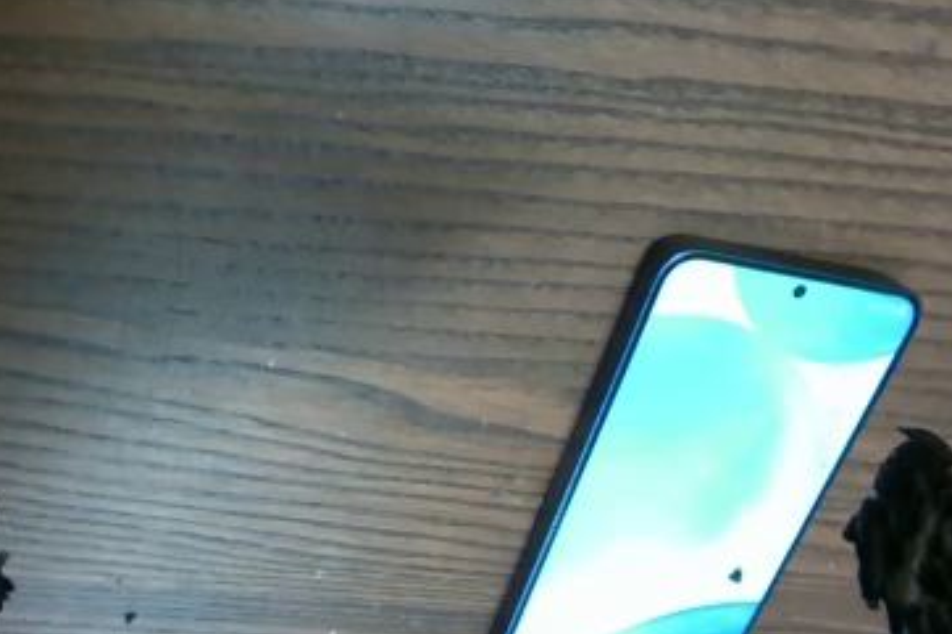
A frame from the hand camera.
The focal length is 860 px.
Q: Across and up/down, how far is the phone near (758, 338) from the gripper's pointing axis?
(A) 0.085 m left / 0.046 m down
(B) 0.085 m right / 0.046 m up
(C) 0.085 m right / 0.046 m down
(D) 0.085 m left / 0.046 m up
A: C
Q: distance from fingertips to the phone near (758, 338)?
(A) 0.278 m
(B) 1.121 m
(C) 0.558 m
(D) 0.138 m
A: D
